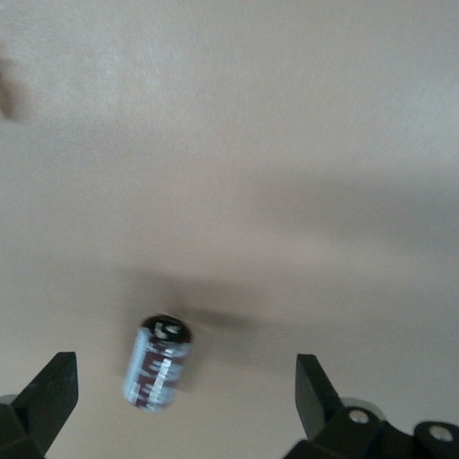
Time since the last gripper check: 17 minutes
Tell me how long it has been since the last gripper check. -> 17 minutes
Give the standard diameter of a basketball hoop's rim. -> A standard basketball rim is 18 inches, or about 46 cm, in diameter.
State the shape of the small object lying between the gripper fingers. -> It is a short cylinder.
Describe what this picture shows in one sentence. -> A small cylindrical object with a dark end and shiny, printed-looking sides lies on a plain pale surface, with the black fingers of a gripper at the bottom corners.
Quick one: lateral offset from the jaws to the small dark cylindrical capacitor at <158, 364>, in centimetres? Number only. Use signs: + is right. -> -1.8
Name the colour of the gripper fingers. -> The gripper fingers are black.
